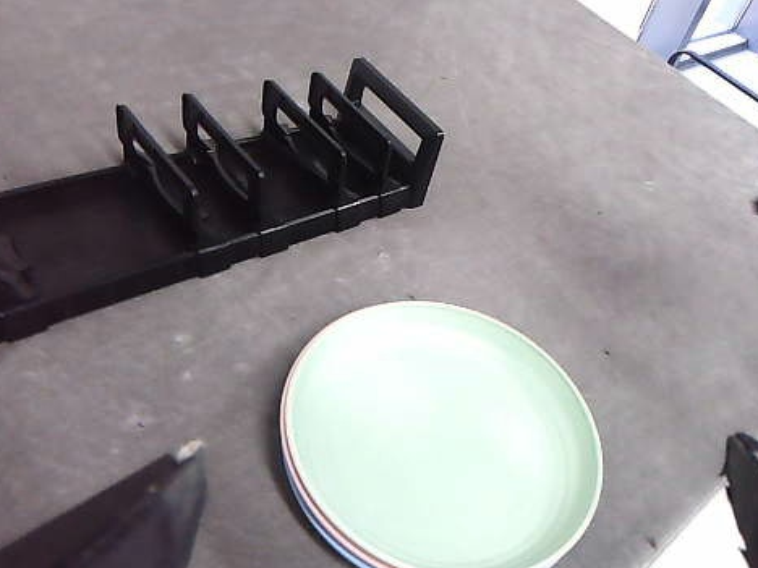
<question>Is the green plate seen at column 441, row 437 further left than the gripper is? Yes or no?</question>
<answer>Yes.</answer>
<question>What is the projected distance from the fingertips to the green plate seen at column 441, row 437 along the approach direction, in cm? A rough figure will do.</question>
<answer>32 cm.</answer>
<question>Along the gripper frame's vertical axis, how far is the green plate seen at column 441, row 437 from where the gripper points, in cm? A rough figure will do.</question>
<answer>20 cm down.</answer>
